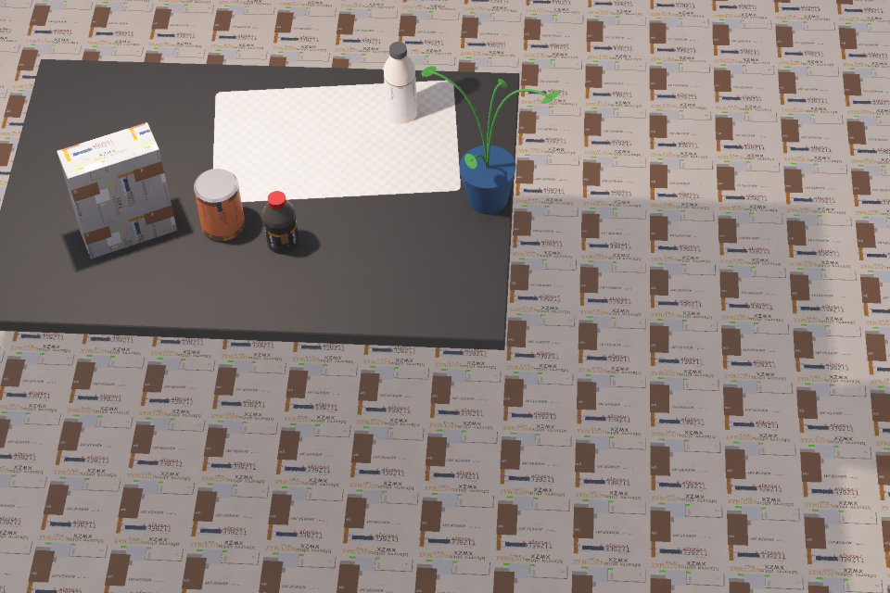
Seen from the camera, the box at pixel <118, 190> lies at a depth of 3.03 m.
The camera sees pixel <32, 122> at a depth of 3.32 m.
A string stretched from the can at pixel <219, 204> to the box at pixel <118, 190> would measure 0.17 m.
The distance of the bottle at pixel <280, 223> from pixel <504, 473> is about 0.98 m.
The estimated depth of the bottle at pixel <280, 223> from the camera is 3.06 m.
